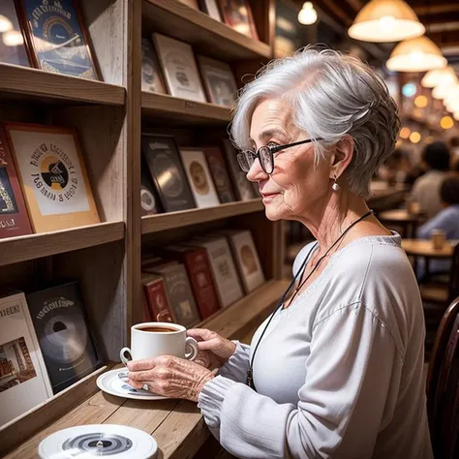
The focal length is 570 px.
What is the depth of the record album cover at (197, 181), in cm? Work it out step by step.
Edge pixels: (190, 148), (209, 207)
True size ≈ 26.3 cm
Size in the image = √((209 − 190)² + (207 − 148)²) = 62 px
Distance = focal length × true size / size in the image = 570 × 26.3 / 62 = 241.8 cm
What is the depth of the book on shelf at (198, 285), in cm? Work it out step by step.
Edge pixels: (175, 244), (213, 314)
True size ≈ 34.3 cm
Size in the image = √((213 − 175)² + (314 − 244)²) = 80 px
Distance = focal length × true size / size in the image = 570 × 34.3 / 80 = 244.4 cm
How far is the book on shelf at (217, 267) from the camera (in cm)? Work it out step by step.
Edge pixels: (199, 237), (232, 303)
True size ≈ 34.6 cm
Size in the image = √((232 − 199)² + (303 − 237)²) = 74 px
Distance = focal length × true size / size in the image = 570 × 34.6 / 74 = 266.5 cm
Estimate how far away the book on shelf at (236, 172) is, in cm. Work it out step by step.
Edge pixels: (226, 138), (247, 200)
True size ≈ 32.2 cm
Size in the image = √((247 − 226)² + (200 − 138)²) = 65 px
Distance = focal length × true size / size in the image = 570 × 32.2 / 65 = 282.4 cm
